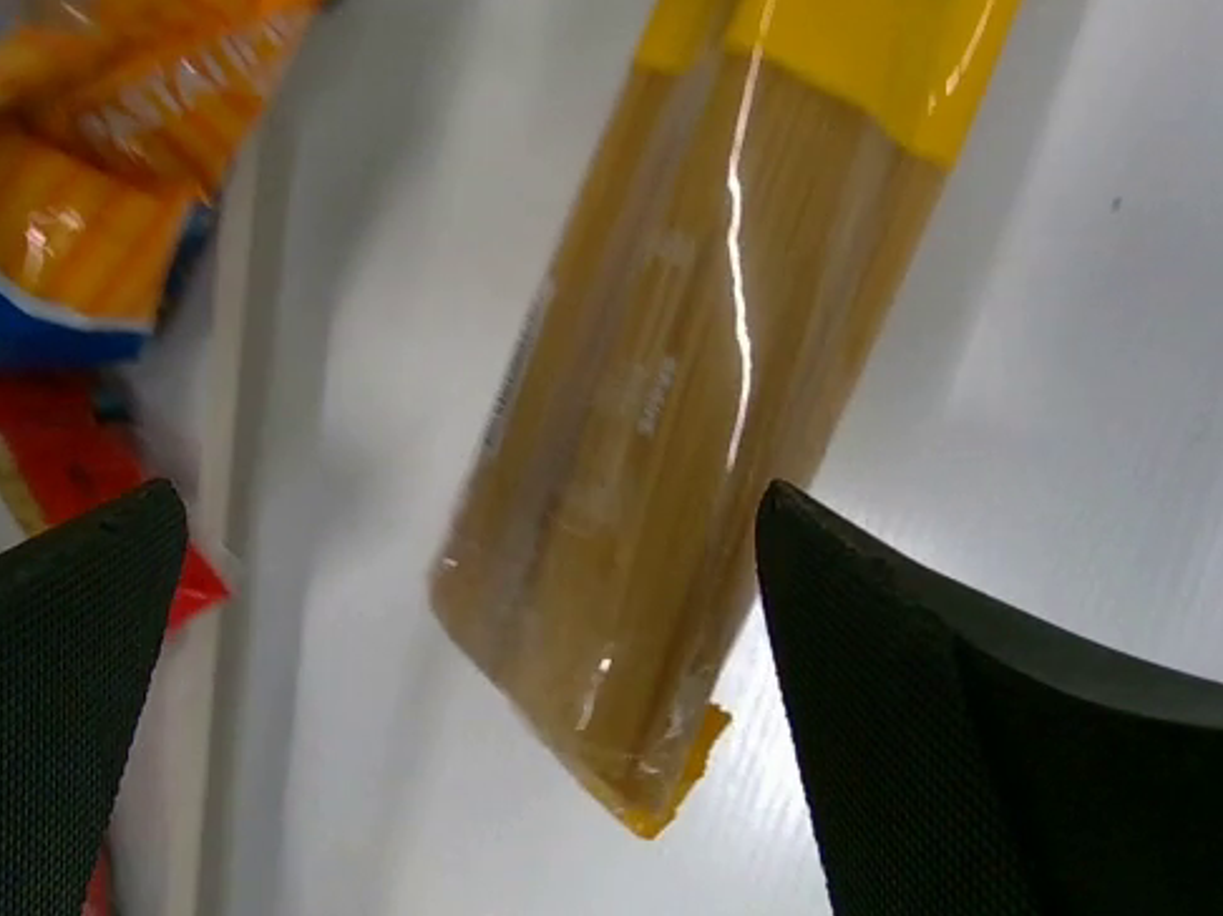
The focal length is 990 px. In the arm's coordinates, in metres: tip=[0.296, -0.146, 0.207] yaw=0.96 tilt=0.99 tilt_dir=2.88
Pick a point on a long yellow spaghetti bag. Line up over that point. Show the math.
Long yellow spaghetti bag: pixel (690, 376)
Where the gripper would land: (555, 483)
Gap right in the picture ≈ 0.025 m
Gap up in the picture ≈ 0.019 m
Picture right, in the arm's axes = (cos(yaw), sin(yaw)) = (cos(0.96), sin(0.96)) = (0.574, 0.819)
Picture up, in the arm's axes = (-sin(yaw), cos(yaw)) = (-0.819, 0.574)
Move = gap right · picture right + gap up · picture up = 0.025 · (0.574, 0.819) + 0.019 · (-0.819, 0.574) = (-0.001, 0.031) m
Target = tip + move = (0.296, -0.146) + (-0.001, 0.031) = (0.295, -0.115) m
Length of the move = √((-0.001)² + 0.031²) = 0.031 m
Already lined up (within 0.02 m)? 0.031 ≥ 0.02, so no
